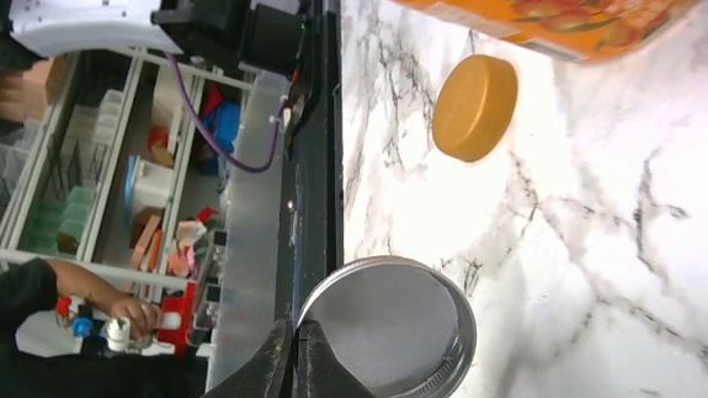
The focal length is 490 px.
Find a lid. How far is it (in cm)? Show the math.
Position in the image: (477, 101)
Opposite edges: (458, 157), (491, 57)
Apparent span = sqrt((491 - 458)^2 + (157 - 57)^2) = 105 px
Actual span ≈ 3.8 cm
Distance from the camera = focal length * actual span / apparent span = 490 * 3.8 / 105 = 17.7 cm
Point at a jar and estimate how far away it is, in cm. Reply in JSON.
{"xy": [567, 15], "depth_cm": 11.8}
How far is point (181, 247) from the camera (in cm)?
200.2
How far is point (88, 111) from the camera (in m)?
2.314
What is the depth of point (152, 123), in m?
2.433
